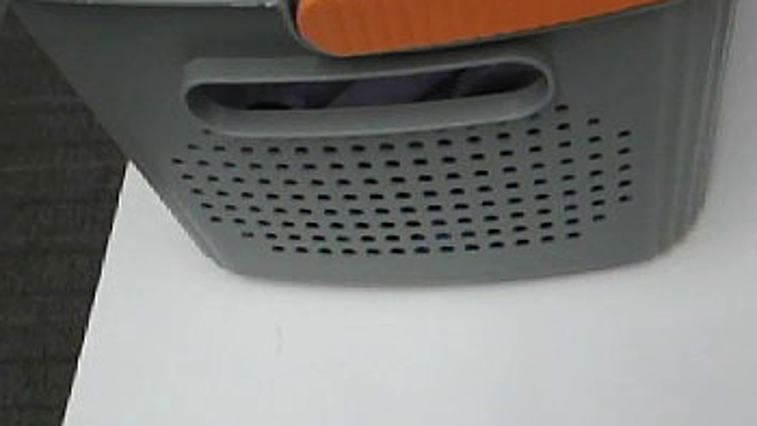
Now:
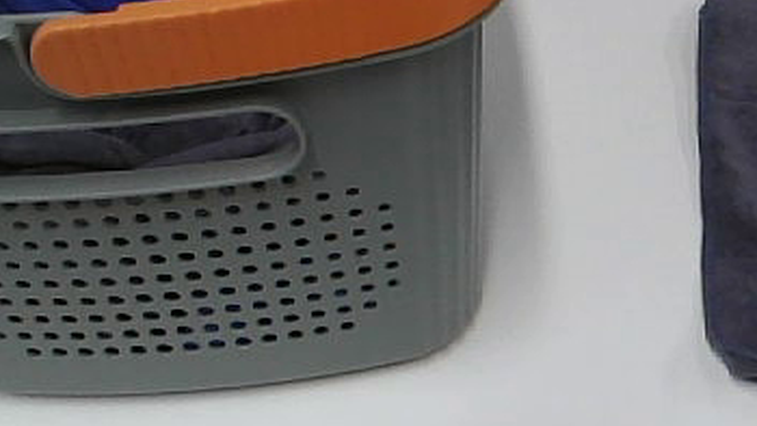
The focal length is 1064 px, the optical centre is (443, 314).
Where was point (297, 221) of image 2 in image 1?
[535, 148]
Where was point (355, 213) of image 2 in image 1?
[594, 139]
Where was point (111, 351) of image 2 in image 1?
[348, 251]
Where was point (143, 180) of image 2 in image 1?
[392, 117]
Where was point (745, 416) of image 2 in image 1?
out of view
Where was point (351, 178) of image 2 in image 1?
[593, 110]
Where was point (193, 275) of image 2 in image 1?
[430, 193]
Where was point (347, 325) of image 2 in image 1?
[573, 234]
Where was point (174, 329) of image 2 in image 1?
[407, 236]
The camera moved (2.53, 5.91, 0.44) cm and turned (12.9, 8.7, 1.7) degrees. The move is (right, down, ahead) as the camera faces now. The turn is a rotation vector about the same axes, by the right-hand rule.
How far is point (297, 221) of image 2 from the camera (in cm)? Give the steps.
Same point in image 1: (535, 148)
Lens distortion: small
Without the rotation = (535, 148) rotated by (-12.9, -8.7, -1.7) degrees = (371, 389)
Shift in y = 389 - 221 = 168 px
Pixels from centre = 389 - 314 = 75 px
Depth = (focal length * move down - pixels from centre * move ahead) / shift = (1064 * 5.91 - 75 * 0.44) / 168 = (6288.24 - 33) / 168 = 6255.24 / 168 = 37.2 cm
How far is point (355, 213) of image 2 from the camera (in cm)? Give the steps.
Same point in image 1: (594, 139)
Lens distortion: small
Without the rotation = (594, 139) rotated by (-12.9, -8.7, -1.7) degrees = (428, 379)
Shift in y = 379 - 213 = 166 px
Pixels from centre = 379 - 314 = 65 px
Depth = (focal length * move down - pixels from centre * move ahead) / shift = (1064 * 5.91 - 65 * 0.44) / 166 = (6288.24 - 28.6) / 166 = 6259.64 / 166 = 37.7 cm
